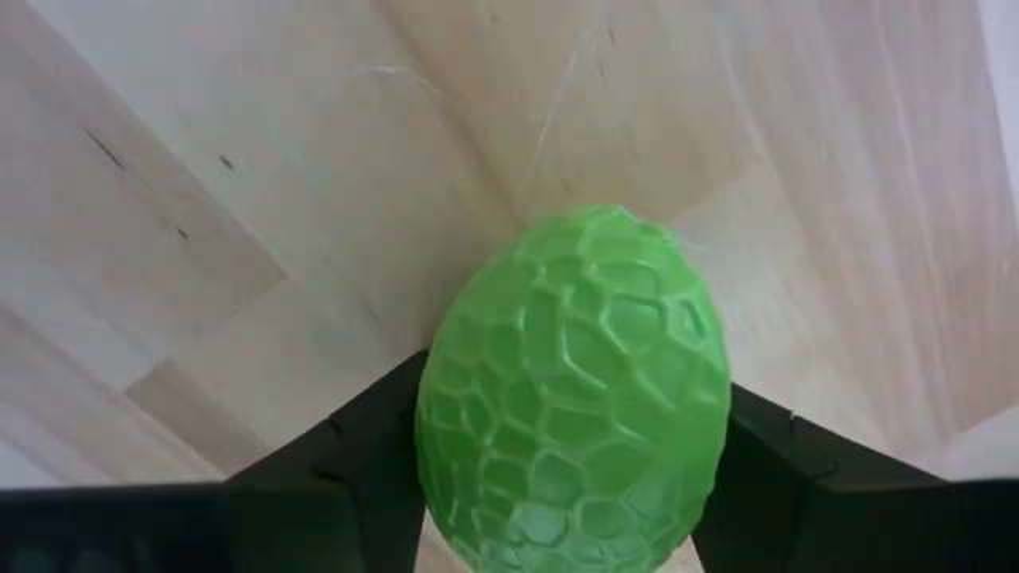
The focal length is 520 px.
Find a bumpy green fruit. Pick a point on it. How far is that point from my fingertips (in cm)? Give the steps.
Where the fingertips would meet: at (556, 374), depth ≈ 10.9 cm
Bumpy green fruit: at (573, 390), depth ≈ 6.9 cm
Forward = object depth - fingertip depth = 6.9 - 10.9 = -4.0 cm
Right of the fingertips ≈ -0.2 cm
Down from the fingertips ≈ -0.5 cm
Distance = √(forward² + right² + down²) = √((-4.0)² + (-0.2)² + (-0.5)²) = 4.0 cm
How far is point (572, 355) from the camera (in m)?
0.069
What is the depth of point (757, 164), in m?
0.105
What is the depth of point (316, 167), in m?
0.095
